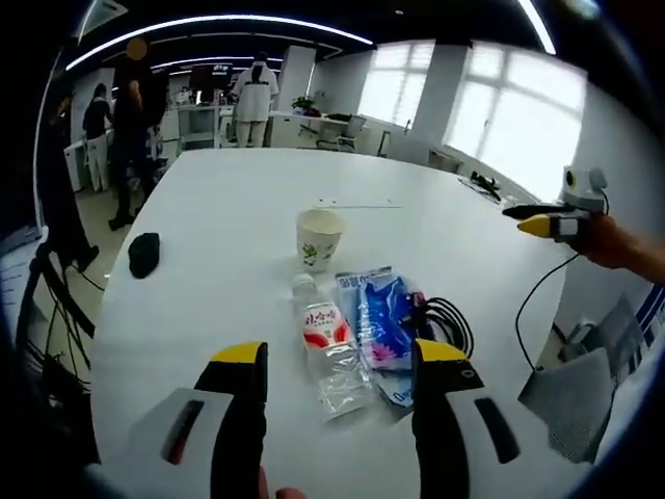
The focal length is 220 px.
### How far away from the viewer does the spot at (333, 305) sit in cm?
24.0

### Which sits in front relative to the camera, the spot at (348, 345) or the blue packet at (379, 318)?
spot at (348, 345)

### distance from camera to the plastic bottle at (324, 338) in cm?
20.2

### How far back from the lens is the white table at (217, 217) in cm?
40.6

### Is the spot at (362, 147) farther from the camera than the paper cup at (318, 239), or is it the other way around?
spot at (362, 147)

### which is deeper the spot at (168, 311) or the spot at (170, 161)
spot at (170, 161)

